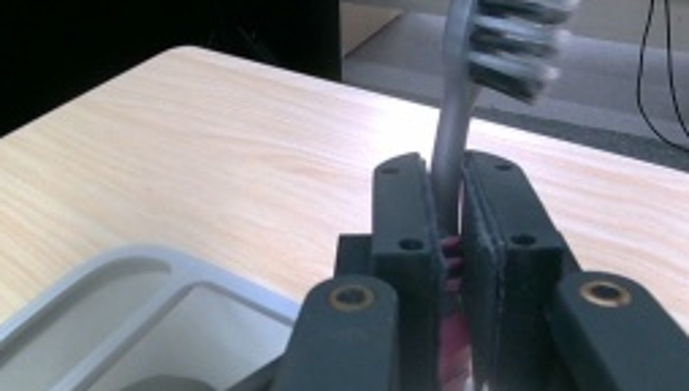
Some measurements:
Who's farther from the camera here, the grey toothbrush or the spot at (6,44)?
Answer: spot at (6,44)
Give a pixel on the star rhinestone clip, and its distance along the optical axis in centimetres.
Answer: star rhinestone clip not found
